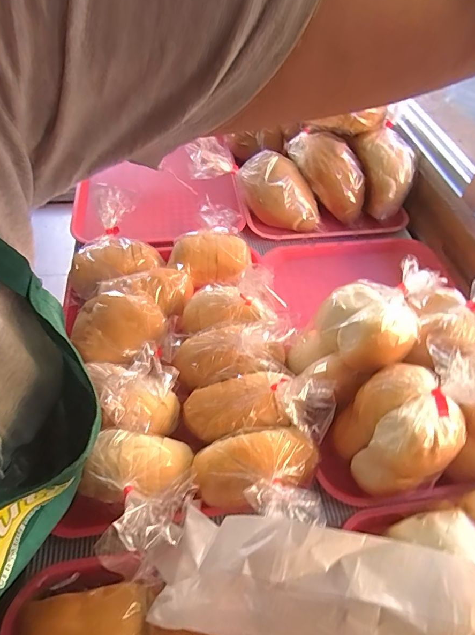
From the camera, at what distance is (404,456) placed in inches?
13.65

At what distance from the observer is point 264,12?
0.448 ft

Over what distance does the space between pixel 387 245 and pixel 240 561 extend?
55.7cm

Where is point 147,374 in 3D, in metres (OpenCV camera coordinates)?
(-0.086, 0.054, 0.368)

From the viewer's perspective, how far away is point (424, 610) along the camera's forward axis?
0.27 metres

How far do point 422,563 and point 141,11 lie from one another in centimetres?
36.2

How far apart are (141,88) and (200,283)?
435 mm

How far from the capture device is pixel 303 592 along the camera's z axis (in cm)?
27.1

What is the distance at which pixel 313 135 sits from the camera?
712mm

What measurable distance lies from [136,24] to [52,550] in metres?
0.46

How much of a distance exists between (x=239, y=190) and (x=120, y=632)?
2.119 ft

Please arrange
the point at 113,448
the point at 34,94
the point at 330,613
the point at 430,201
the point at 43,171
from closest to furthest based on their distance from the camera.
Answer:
1. the point at 34,94
2. the point at 43,171
3. the point at 330,613
4. the point at 113,448
5. the point at 430,201

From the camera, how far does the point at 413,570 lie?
279 millimetres

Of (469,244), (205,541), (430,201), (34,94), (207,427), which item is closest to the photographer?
(34,94)

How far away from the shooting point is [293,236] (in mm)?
699

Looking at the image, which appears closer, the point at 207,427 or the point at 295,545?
the point at 295,545

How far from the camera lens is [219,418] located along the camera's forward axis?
411 millimetres

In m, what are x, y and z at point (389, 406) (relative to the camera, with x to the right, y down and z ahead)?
(0.144, 0.085, 0.366)

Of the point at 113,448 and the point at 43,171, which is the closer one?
the point at 43,171

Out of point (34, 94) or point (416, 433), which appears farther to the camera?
point (416, 433)

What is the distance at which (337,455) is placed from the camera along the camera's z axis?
43.6 cm

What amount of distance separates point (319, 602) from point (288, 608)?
22mm

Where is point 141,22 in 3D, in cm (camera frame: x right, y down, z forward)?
(-3.4, -10.4, 13.8)
